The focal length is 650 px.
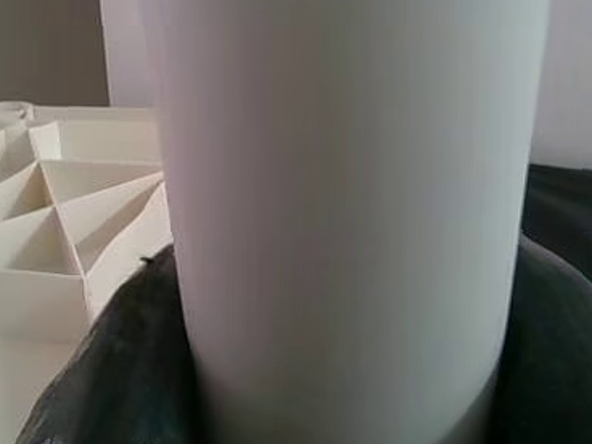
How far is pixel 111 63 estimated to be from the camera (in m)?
0.66

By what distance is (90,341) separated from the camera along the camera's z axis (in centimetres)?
6.8

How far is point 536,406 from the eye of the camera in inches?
2.48

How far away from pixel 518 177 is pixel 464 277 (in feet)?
0.04

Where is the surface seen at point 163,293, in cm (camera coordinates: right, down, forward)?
(-1.5, 0.8, 7.1)

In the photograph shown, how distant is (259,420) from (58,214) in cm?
26.1

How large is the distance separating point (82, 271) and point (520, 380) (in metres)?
0.24

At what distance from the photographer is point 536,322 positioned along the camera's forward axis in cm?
6.7

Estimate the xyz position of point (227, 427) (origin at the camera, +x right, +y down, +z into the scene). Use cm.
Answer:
(-0.7, 2.1, 6.9)

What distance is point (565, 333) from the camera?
65mm

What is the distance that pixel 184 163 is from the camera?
6.1 cm

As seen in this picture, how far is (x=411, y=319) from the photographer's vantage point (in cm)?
5.9

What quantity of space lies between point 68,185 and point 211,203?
344 mm

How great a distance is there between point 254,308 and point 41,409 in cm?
2.3

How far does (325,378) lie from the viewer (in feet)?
0.20

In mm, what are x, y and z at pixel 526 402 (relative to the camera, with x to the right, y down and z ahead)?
(22, 17, 64)

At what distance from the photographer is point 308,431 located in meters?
0.06
